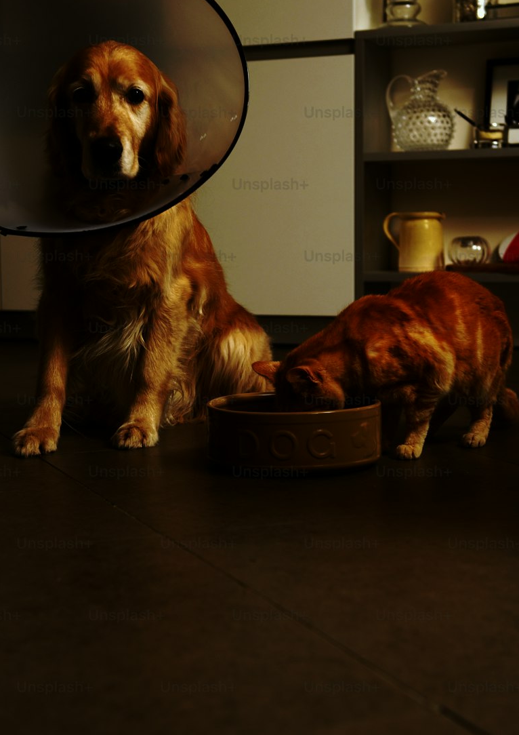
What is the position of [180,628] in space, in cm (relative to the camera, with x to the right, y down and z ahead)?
(-9, 28, 102)

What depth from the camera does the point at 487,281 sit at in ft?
12.1

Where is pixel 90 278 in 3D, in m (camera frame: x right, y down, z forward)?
(-0.36, -0.19, 1.96)

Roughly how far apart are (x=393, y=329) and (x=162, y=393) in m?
0.59

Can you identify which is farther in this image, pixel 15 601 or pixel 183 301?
pixel 183 301

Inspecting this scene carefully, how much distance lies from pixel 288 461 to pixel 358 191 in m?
2.24

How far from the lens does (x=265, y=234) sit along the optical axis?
12.5ft

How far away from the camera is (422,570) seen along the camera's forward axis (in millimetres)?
1196

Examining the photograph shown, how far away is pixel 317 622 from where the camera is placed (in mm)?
1030

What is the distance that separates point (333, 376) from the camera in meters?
1.73

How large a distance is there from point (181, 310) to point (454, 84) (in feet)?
8.28

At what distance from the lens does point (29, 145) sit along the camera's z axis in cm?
196

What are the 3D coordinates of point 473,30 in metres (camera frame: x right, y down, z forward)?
(0.85, -1.34, 3.68)

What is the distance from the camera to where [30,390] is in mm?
2799

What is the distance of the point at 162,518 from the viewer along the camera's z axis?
1.45 m

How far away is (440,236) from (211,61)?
2.13m

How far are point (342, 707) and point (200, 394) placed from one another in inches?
59.0

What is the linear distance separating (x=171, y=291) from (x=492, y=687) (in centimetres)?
132

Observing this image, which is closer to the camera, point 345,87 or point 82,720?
point 82,720

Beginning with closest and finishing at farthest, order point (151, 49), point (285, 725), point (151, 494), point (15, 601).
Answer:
point (285, 725) → point (15, 601) → point (151, 494) → point (151, 49)

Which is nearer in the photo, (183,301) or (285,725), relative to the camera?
(285,725)

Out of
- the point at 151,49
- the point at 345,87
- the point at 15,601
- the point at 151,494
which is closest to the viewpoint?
the point at 15,601

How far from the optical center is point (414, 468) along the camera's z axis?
176 centimetres
